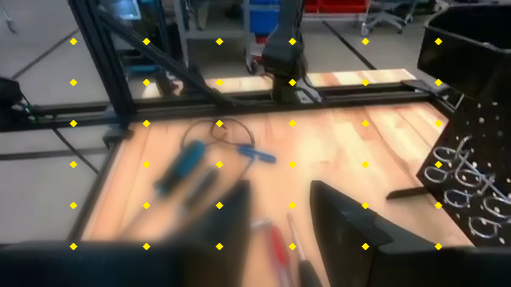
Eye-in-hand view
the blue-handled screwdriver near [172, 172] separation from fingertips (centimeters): 35.5
